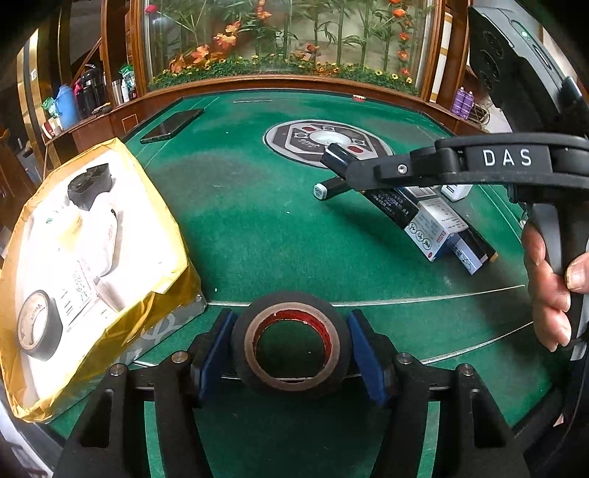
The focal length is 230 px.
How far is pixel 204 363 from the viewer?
0.070 m

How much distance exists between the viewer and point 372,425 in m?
0.089

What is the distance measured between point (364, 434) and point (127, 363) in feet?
0.455

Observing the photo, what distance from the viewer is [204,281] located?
143 millimetres

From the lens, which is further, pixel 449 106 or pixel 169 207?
pixel 449 106

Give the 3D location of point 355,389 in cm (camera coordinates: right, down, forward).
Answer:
(3.5, 7.4, 10.3)

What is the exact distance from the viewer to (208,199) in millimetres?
200

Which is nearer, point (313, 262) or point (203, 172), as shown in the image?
point (313, 262)

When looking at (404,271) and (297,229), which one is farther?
(297,229)

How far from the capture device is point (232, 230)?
0.174 meters

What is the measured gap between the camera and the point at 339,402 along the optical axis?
9.9 cm

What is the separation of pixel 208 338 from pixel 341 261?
106mm

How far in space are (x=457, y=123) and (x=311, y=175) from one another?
4.840 ft

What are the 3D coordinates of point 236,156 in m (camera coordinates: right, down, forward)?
(-0.068, -0.122, 0.256)

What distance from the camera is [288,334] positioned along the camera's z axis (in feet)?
0.404

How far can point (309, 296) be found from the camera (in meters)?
0.117

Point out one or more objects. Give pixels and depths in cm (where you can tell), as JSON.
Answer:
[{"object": "green felt desk", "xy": [258, 228], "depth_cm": 17.6}, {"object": "black tape roll", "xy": [37, 325]}]

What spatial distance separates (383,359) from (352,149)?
286mm
